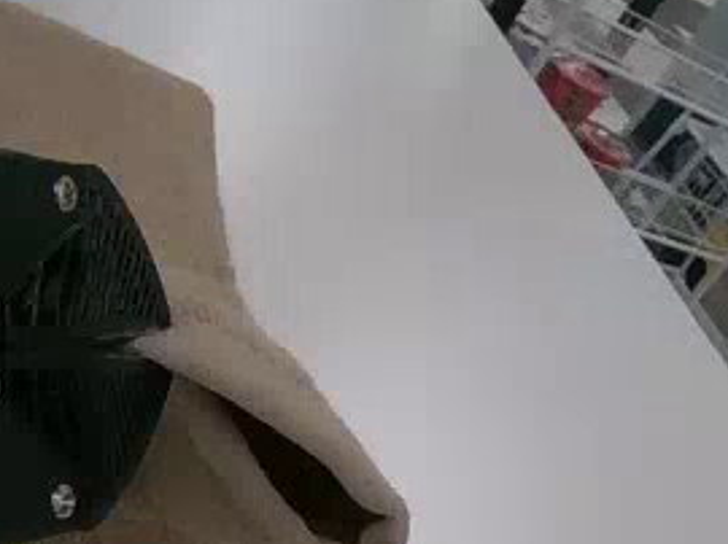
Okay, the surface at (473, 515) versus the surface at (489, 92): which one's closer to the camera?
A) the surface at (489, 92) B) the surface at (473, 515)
B)
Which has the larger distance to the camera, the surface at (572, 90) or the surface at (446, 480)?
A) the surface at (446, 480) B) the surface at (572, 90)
B)
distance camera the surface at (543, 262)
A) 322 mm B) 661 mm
B)
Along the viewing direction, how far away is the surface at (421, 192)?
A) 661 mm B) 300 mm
A)
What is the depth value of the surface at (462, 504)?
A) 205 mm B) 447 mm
B)
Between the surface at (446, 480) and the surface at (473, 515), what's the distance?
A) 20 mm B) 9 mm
A)
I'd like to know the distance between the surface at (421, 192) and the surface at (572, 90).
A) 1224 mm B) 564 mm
A)
